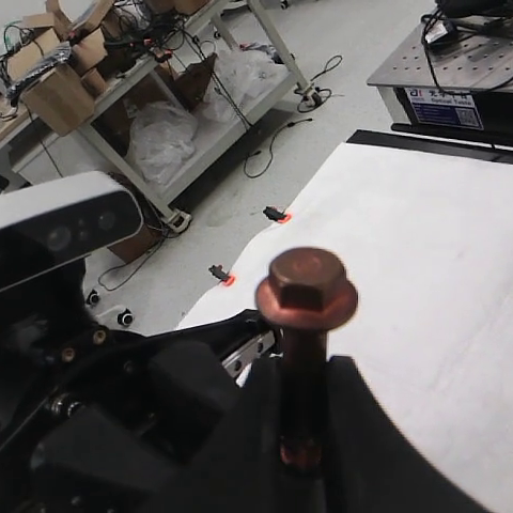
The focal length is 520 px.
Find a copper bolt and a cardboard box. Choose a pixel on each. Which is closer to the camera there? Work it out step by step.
Copper bolt: pixel (308, 298), depth ≈ 9.2 cm
Cardboard box: pixel (89, 52), depth ≈ 229.9 cm
Compare the depths: 9.2 < 229.9
Closer: copper bolt
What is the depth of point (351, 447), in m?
0.080
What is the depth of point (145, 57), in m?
2.365
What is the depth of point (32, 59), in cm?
255.5
